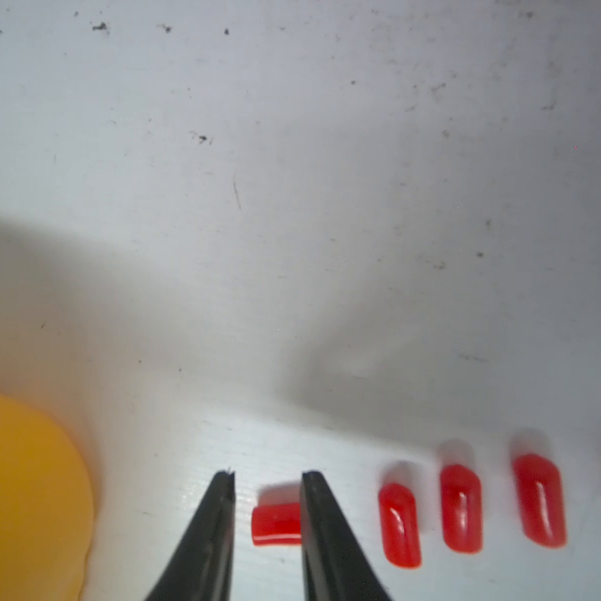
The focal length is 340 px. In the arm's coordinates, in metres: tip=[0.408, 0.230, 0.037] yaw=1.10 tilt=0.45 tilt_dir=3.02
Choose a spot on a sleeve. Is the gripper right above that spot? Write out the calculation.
Sleeve: at (277, 522)
Going straight down, the gripper lands at: (274, 445)
Gap right in the picture ≈ 0.002 m
Gap up in the picture ≈ -0.025 m
Picture right, in the arm's axes = (cos(yaw), sin(yaw)) = (cos(1.10), sin(1.10)) = (0.454, 0.891)
Picture up, in the arm's axes = (-sin(yaw), cos(yaw)) = (-0.891, 0.454)
Move = gap right * picture right + gap up * picture up = 0.002 * (0.454, 0.891) + (-0.025) * (-0.891, 0.454) = (0.023, -0.010) m
Goal = tip + move = (0.408, 0.230) + (0.023, -0.010) = (0.431, 0.220) m
Length of the move = sqrt(0.023^2 + (-0.010)^2) = 0.025 m
Lined up (within 0.02 m)? 0.025 >= 0.02, so no
